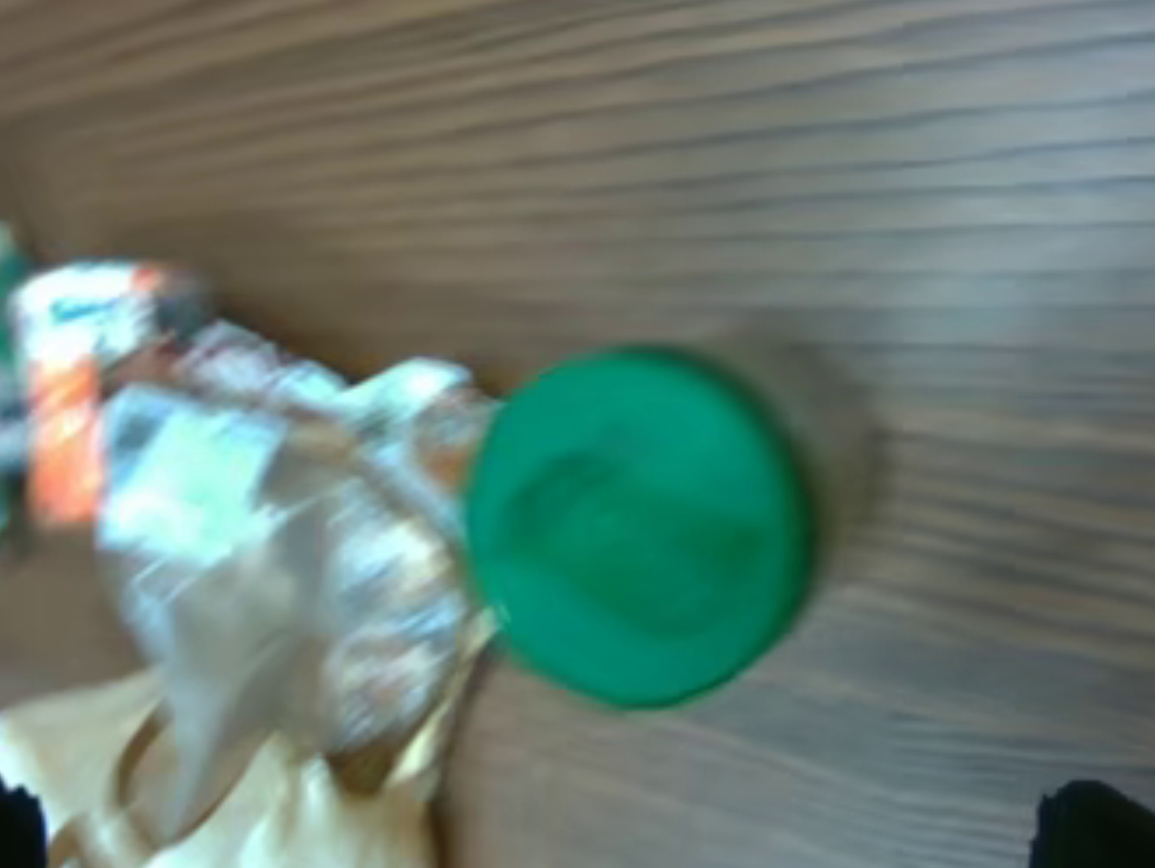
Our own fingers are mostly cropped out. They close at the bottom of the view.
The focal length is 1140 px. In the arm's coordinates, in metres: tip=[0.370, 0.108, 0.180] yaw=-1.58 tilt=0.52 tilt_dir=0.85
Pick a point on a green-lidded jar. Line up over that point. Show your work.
Green-lidded jar: at (649, 516)
Going straight down, the gripper lands at: (809, 567)
Gap right in the picture ~ -0.028 m
Gap up in the picture ~ 0.007 m
Picture right, in the arm's axes = (cos(yaw), sin(yaw)) = (cos(-1.58), sin(-1.58)) = (-0.009, -1.000)
Picture up, in the arm's axes = (-sin(yaw), cos(yaw)) = (1.000, -0.009)
Move = gap right * picture right + gap up * picture up = -0.028 * (-0.009, -1.000) + 0.007 * (1.000, -0.009) = (0.007, 0.028) m
Target = tip + move = (0.370, 0.108) + (0.007, 0.028) = (0.377, 0.136) m
Distance to move = sqrt(0.007**2 + 0.028**2) = 0.029 m
Lined up before moving (within 0.02 m)? 0.029 >= 0.02, so no
